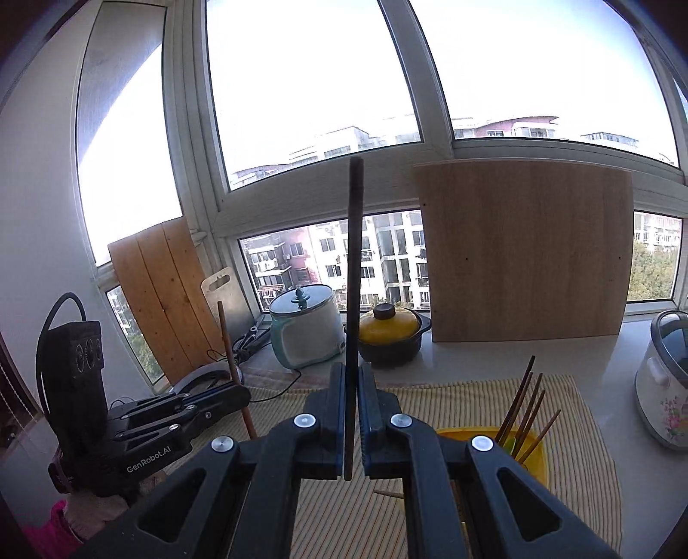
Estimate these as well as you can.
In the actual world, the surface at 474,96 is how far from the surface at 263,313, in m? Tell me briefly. Best guess: 0.939 metres.
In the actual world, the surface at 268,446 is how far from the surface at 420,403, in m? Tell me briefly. Best guess: 0.441 metres.
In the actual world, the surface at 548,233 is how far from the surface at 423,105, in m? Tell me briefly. Best guess: 0.379 metres.
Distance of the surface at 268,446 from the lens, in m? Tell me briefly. Estimated at 0.066 metres.
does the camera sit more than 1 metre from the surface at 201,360 no
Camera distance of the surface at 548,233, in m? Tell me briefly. I'd say 0.421 metres.
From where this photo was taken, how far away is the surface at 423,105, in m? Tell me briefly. I'd say 0.436 metres.
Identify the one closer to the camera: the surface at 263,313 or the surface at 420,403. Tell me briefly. The surface at 420,403, by the look of it.
